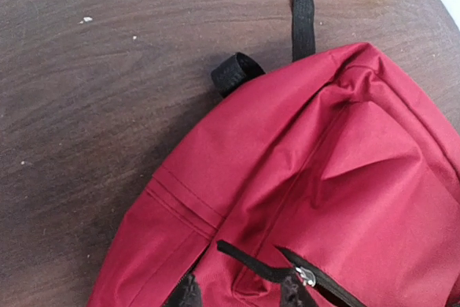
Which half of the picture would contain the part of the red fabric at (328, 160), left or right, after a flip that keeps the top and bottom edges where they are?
left

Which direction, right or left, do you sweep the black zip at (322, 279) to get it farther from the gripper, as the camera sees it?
right

